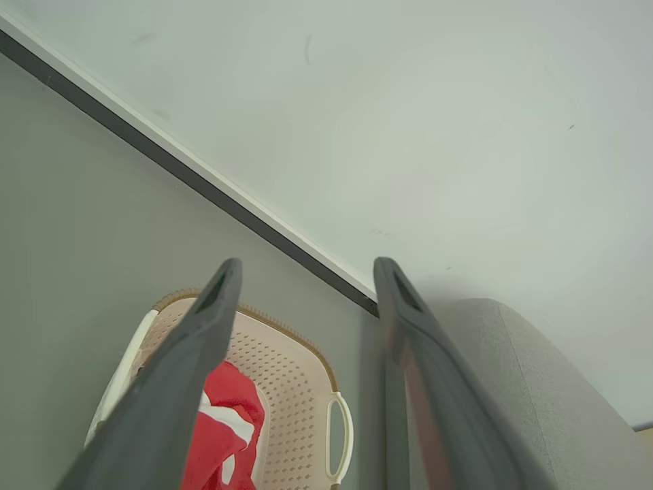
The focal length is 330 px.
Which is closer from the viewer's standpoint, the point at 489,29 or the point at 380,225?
the point at 489,29

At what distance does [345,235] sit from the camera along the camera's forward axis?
733mm

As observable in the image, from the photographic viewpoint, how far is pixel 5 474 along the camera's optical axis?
0.284 meters

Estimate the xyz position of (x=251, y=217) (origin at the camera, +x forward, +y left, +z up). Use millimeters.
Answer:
(704, 161, 59)

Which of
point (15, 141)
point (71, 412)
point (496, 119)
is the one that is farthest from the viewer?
point (496, 119)

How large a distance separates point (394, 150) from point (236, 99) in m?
0.287

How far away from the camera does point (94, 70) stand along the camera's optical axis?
52.1cm

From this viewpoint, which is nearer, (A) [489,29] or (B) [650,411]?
(A) [489,29]

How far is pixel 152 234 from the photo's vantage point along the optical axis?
54.3 cm

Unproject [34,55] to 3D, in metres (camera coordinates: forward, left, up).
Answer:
(0.496, 0.475, 0.312)

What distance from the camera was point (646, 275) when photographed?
0.775 metres

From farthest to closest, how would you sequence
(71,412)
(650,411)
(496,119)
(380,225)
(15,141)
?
1. (650,411)
2. (380,225)
3. (496,119)
4. (15,141)
5. (71,412)

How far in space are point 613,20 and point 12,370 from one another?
89.7cm

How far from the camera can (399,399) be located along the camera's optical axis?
2.156 feet

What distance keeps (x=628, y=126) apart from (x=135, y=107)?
83.8cm

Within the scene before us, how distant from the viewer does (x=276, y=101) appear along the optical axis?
1.821 ft

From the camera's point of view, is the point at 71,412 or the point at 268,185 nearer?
the point at 71,412

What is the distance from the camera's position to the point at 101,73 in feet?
1.717

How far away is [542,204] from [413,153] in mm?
288

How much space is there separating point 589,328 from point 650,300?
0.497ft

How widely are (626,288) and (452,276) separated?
1.385 ft

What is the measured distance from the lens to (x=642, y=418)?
116.2 centimetres

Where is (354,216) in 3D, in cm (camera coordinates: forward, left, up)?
(69.9, -5.9, 6.0)
